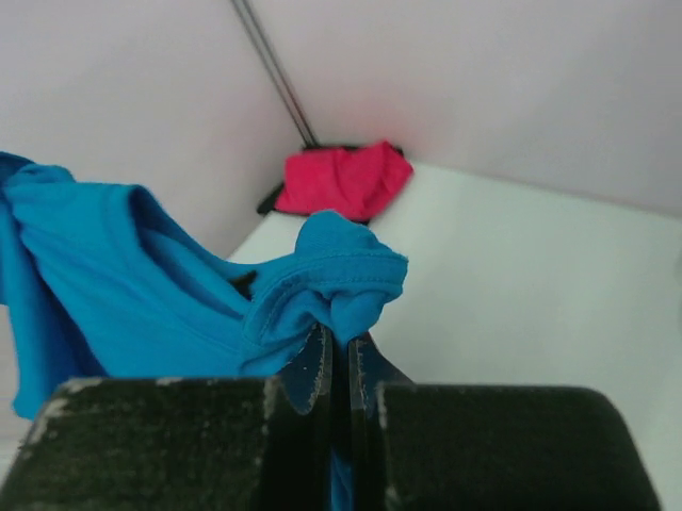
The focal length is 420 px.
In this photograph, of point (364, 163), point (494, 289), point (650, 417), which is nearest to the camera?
point (650, 417)

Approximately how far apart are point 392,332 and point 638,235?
40.2 cm

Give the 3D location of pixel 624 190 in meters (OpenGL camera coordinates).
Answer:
(0.448, 0.108, -0.661)

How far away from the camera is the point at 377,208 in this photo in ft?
2.673

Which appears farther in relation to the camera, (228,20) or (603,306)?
(228,20)

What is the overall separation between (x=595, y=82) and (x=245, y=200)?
2.451 ft

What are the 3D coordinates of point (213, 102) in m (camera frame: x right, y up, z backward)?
(-0.285, 0.324, -0.856)

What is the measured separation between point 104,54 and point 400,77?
0.511 meters

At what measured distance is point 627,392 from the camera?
1.666 feet

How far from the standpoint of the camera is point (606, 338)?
21.69 inches

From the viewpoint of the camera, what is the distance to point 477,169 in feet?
2.718

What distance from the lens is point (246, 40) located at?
0.860 meters

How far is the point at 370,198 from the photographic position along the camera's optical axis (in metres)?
0.810

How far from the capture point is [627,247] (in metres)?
0.610

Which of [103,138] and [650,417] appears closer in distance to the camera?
[650,417]

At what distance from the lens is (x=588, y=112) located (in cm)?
59.2

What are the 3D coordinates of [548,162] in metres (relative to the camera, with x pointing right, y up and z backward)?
(0.345, 0.164, -0.709)

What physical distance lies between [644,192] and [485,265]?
270mm

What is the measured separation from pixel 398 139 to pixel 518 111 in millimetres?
296

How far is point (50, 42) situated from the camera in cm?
62.1

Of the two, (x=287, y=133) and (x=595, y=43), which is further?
(x=287, y=133)

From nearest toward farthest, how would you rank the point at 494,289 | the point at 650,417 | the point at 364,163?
the point at 650,417
the point at 494,289
the point at 364,163

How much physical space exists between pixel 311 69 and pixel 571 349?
28.97 inches
